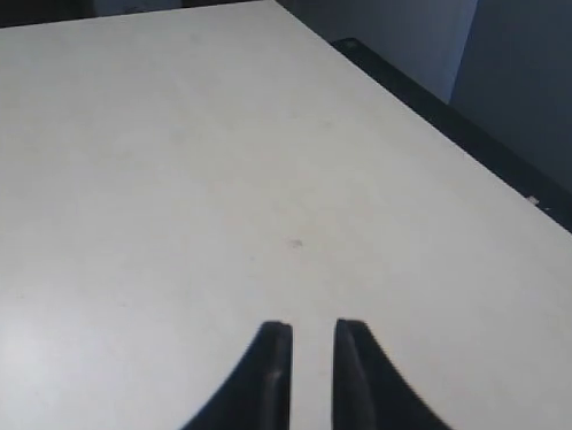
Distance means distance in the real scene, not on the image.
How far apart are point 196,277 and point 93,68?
29.0 cm

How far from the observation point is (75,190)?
1.362ft

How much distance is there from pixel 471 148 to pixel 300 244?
0.54 metres

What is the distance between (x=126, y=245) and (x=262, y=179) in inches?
4.56

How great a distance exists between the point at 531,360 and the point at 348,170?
200 mm

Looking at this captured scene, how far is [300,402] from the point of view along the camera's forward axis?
0.981 ft

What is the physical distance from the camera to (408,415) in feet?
0.26

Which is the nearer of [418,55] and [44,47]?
[44,47]

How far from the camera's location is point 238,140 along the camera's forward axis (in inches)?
18.80

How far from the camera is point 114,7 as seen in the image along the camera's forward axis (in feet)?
4.29

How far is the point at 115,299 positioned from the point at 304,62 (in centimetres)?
35.0

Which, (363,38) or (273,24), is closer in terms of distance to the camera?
(273,24)

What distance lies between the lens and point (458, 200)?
0.44m

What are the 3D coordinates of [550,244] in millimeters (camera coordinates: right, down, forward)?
(194, 21, 407)

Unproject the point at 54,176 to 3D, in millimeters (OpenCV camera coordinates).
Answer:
(-168, -28, 425)

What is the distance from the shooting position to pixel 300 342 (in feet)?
1.08

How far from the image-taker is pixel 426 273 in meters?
0.38

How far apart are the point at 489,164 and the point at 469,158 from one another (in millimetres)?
360

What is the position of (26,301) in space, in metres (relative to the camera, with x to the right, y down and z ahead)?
(-0.149, 0.050, 0.338)

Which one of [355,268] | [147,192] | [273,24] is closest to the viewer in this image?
[355,268]

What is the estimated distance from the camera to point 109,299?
1.126ft

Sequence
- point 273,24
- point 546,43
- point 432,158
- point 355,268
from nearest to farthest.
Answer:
point 355,268
point 432,158
point 273,24
point 546,43

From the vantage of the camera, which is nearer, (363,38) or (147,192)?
(147,192)
